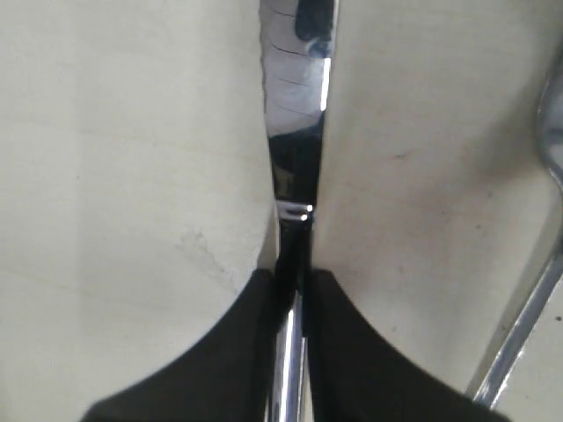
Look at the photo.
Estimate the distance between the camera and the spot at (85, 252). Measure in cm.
Around 12.9 centimetres
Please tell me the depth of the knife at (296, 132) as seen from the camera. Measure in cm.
Around 10.5 centimetres
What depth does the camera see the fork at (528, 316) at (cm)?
Around 11.5 centimetres
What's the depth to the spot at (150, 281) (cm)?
Around 13.0 centimetres
